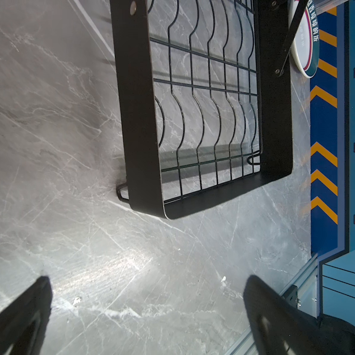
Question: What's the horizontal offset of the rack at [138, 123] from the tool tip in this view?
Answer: 1.0 cm left.

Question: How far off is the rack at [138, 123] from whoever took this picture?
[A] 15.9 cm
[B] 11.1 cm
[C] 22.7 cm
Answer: A

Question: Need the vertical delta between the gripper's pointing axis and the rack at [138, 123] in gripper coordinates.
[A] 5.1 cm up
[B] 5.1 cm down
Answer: A

